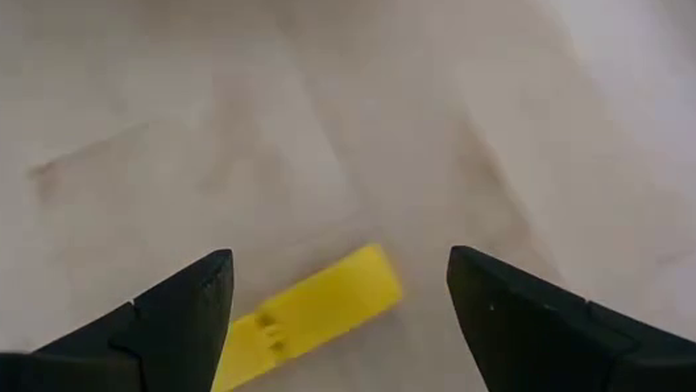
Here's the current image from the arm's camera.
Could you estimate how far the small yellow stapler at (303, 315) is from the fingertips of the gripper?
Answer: Around 2.0 centimeters
